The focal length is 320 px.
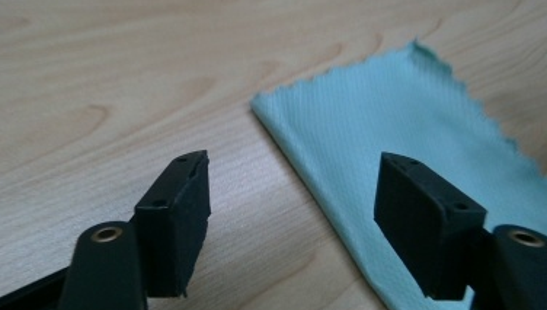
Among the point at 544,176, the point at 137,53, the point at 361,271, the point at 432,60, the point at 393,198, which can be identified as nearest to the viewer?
the point at 393,198

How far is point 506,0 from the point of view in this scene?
0.275 metres

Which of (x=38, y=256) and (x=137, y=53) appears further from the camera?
(x=137, y=53)

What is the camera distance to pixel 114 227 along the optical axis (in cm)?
6.7

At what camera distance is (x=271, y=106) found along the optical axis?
0.503 ft

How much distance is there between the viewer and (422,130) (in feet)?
0.560

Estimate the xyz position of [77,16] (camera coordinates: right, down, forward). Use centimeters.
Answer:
(-9.9, -7.0, 15.5)

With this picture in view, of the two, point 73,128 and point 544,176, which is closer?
point 73,128

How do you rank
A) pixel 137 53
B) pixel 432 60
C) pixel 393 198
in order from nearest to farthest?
pixel 393 198 < pixel 137 53 < pixel 432 60

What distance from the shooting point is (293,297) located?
0.113 metres

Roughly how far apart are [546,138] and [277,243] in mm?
180

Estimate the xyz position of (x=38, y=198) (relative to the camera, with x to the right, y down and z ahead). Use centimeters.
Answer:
(-8.4, 1.6, 10.8)

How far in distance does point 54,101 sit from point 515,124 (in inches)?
9.65

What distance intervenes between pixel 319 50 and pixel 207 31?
0.065 metres

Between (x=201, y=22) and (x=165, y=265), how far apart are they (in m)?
0.145

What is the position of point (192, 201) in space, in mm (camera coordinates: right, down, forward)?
(-21, 12, 81)

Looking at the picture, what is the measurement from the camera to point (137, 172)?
0.122 m

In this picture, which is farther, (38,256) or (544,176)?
(544,176)

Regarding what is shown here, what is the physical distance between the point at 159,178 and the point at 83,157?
6.0cm

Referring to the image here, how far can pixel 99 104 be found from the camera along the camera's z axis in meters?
0.133

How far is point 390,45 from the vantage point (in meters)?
0.204

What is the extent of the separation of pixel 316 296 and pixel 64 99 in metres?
0.129

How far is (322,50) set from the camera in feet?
0.610
